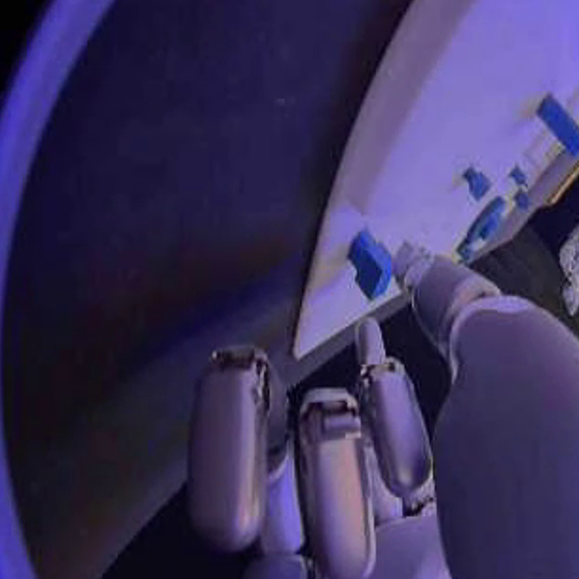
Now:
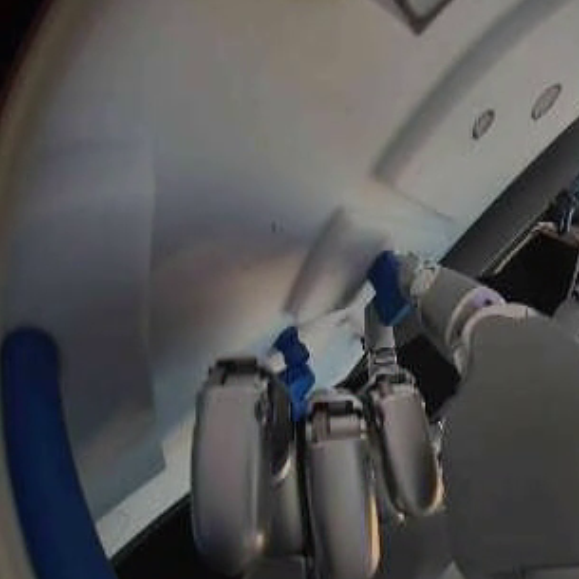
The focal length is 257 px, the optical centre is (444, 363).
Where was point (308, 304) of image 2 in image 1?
[538, 149]
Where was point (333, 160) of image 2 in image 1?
[567, 94]
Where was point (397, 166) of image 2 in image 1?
[577, 99]
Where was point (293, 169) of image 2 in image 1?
[563, 95]
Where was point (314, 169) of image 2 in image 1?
[564, 96]
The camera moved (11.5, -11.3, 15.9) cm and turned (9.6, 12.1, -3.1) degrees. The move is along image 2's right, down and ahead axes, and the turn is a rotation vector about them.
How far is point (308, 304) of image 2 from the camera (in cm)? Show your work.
In image 1: (538, 149)
Lens distortion: too large to triangulate
Depth ≈ 10.4 cm
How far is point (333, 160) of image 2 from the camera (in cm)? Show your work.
In image 1: (567, 94)
Lens distortion: too large to triangulate
Depth ≈ 6.3 cm
